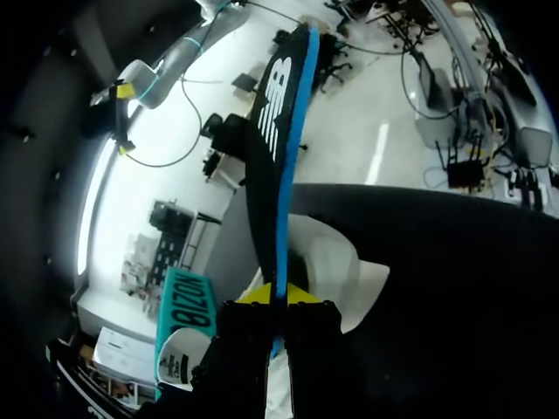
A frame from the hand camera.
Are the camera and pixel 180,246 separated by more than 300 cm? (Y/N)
N.

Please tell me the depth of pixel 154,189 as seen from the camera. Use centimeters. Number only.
229

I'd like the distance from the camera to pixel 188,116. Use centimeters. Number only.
232

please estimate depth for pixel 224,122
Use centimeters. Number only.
156

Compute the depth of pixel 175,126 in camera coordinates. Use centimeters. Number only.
226

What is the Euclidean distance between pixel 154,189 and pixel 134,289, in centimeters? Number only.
184

